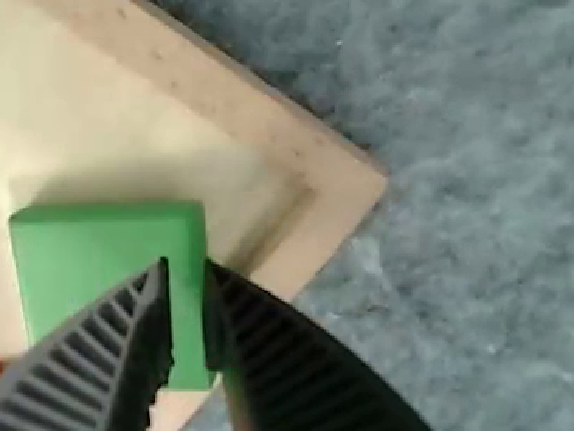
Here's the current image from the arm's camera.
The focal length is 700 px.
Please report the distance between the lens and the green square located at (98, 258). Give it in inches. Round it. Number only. 5
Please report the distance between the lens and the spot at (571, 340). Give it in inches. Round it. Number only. 6
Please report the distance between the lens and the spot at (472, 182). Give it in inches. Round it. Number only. 5
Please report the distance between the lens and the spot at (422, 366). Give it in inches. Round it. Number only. 6
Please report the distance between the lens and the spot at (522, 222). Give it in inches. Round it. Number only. 6
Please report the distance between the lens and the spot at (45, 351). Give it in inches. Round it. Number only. 4
